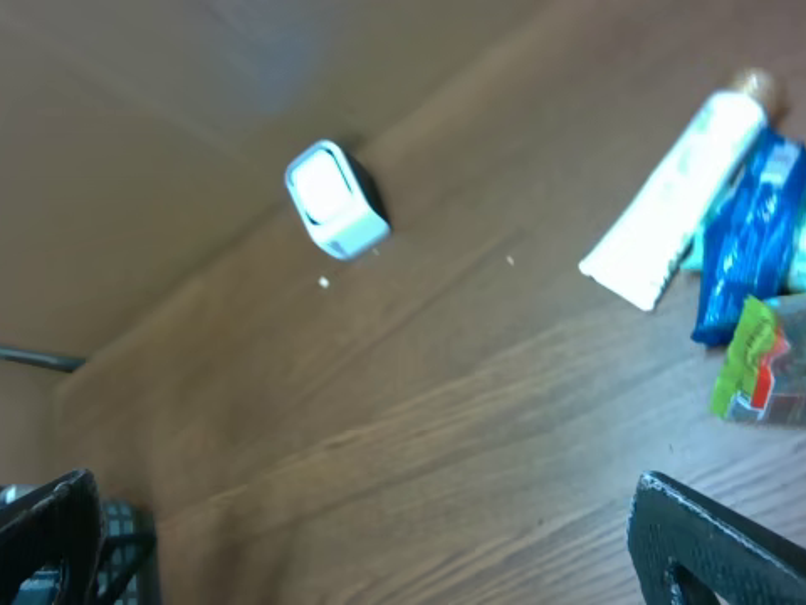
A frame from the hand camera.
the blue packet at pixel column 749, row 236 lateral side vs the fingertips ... right
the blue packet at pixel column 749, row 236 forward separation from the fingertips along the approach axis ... 32.7 centimetres
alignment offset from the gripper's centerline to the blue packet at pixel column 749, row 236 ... 29.4 centimetres to the right, 5.6 centimetres down
